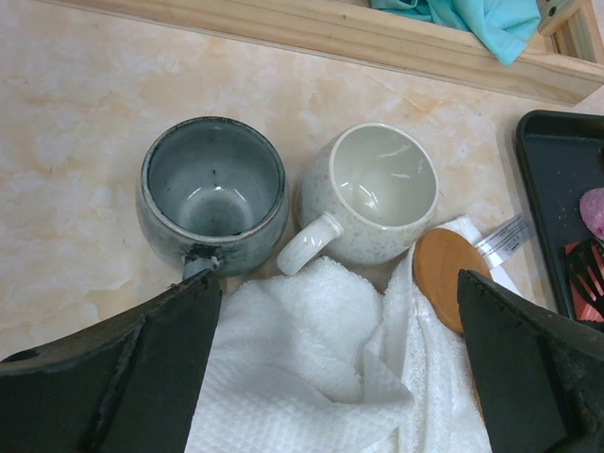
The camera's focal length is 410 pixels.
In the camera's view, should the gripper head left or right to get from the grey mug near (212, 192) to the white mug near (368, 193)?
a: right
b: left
a

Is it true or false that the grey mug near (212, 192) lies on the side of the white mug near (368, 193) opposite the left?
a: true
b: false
b

